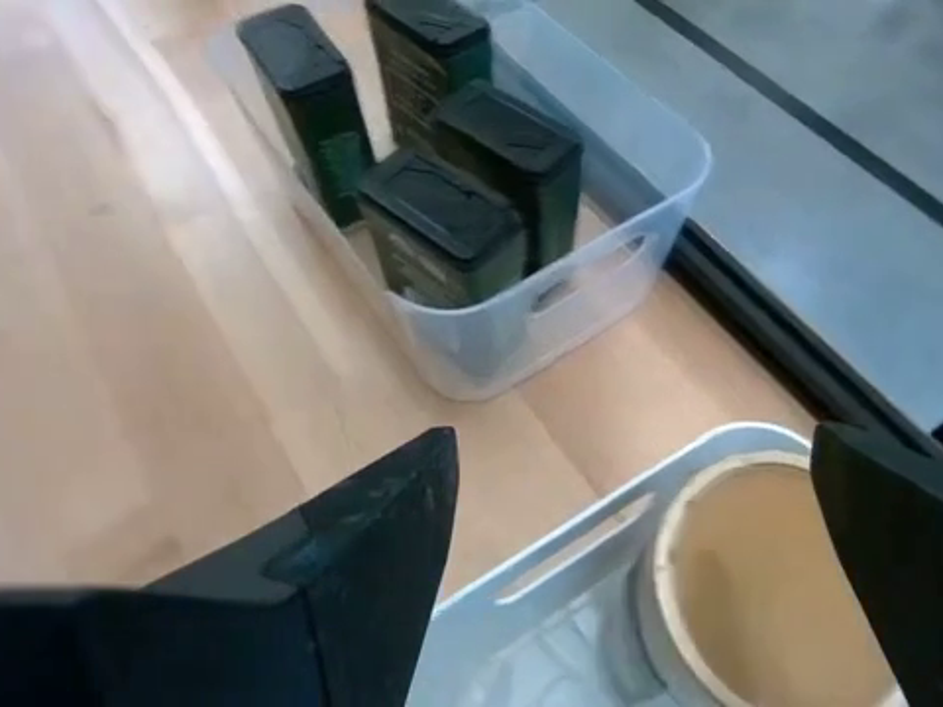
In the photo, the round tan-topped jar at <776, 570> is found to the right of the gripper.
The camera sees the round tan-topped jar at <776, 570> at a depth of 6 in.
